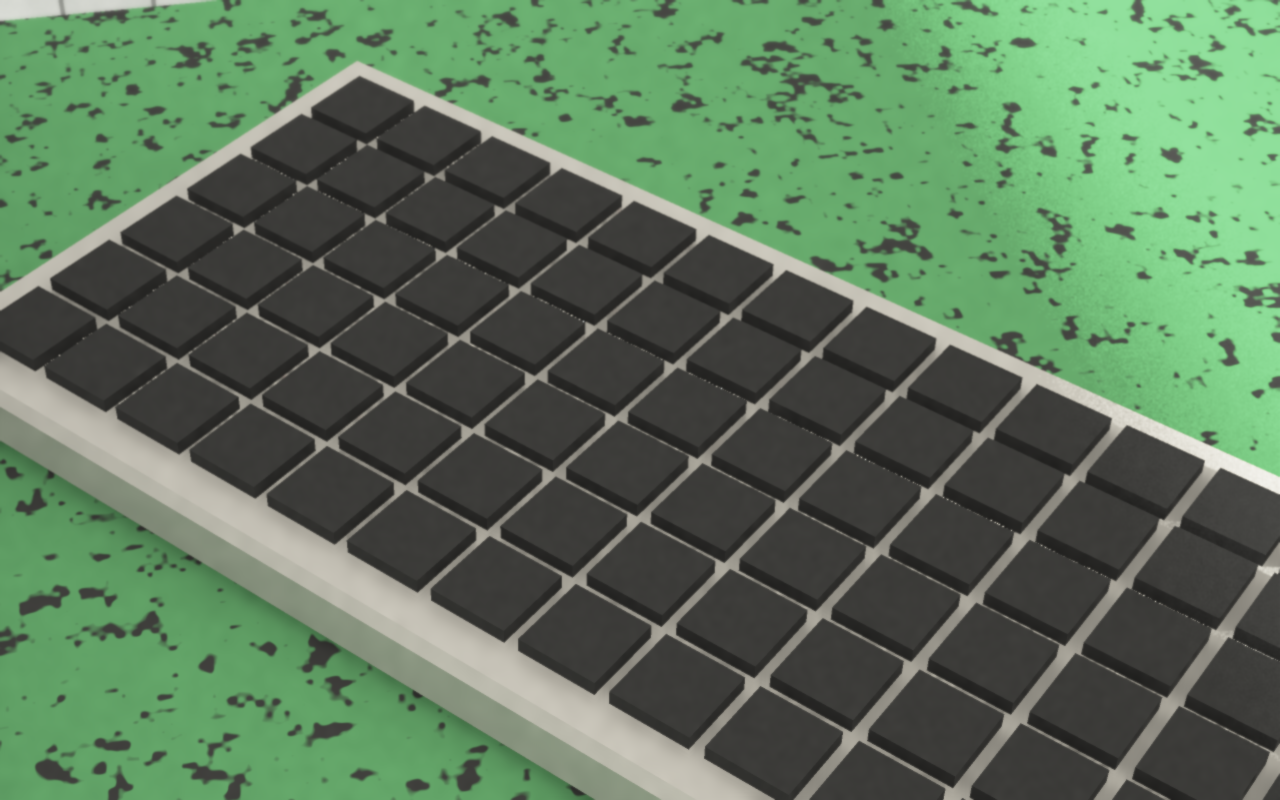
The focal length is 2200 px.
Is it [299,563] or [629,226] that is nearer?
[299,563]

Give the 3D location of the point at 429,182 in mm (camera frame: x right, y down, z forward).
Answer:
(-44, -46, 463)

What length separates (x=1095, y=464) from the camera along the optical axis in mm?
403

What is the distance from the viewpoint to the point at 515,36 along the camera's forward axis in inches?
21.17

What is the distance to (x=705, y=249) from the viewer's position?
44.8 cm

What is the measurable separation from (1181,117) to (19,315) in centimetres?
26.9

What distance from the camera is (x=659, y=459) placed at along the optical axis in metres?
0.401

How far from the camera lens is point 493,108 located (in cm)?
51.4

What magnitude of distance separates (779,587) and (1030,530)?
49mm

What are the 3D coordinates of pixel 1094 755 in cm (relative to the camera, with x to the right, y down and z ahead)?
(7.3, 5.7, 35.5)

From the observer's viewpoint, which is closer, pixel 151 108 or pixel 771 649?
pixel 771 649

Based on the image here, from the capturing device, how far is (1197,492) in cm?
40.3

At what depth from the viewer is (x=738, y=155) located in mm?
503

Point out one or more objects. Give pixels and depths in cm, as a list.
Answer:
- keyboard (648, 479): 39.7 cm

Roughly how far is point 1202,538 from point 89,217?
0.804 feet

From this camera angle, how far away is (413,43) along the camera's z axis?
1.752ft

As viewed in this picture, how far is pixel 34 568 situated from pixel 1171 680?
202 millimetres
